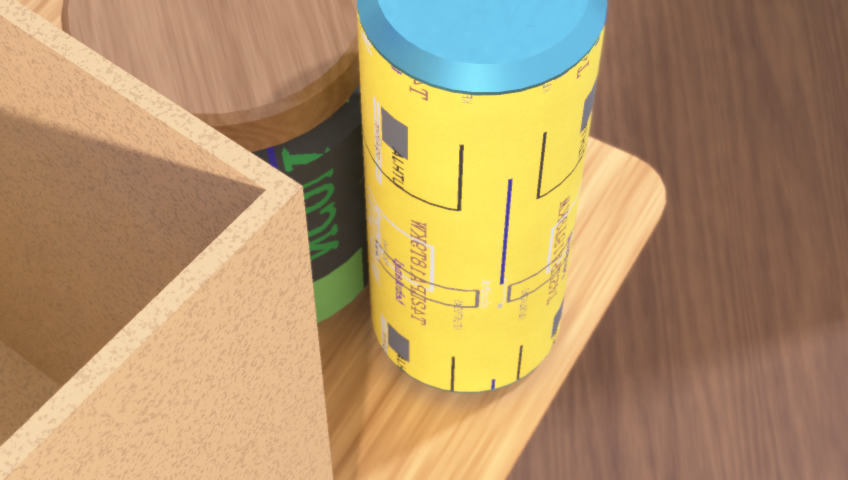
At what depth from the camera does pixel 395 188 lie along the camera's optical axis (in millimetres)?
348

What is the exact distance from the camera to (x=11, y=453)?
218mm

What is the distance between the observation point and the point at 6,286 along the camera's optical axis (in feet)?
1.250

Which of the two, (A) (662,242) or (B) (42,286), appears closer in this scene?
(B) (42,286)

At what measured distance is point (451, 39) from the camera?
0.311 meters

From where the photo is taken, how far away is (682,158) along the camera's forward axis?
4.605ft

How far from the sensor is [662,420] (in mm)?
1251

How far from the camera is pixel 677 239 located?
4.437ft

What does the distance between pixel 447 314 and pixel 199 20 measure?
9.4 cm

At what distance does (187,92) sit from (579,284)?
14.0 cm

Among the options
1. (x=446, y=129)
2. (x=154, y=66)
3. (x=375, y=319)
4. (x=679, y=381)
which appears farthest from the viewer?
(x=679, y=381)

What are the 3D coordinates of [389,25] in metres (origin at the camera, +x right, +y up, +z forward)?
(-0.007, 0.044, 0.313)

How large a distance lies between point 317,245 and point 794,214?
1.040 meters

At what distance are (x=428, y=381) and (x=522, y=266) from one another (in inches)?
2.36

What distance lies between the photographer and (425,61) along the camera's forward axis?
309 mm

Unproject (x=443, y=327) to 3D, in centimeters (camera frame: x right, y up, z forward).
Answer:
(0.5, -2.2, 38.5)

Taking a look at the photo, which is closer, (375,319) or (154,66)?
(154,66)
